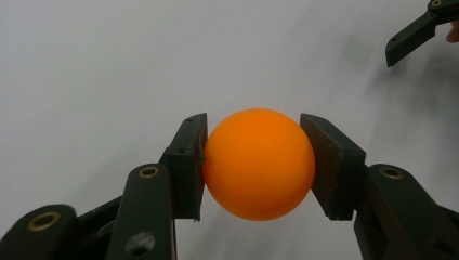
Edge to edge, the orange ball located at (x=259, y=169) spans 4cm.
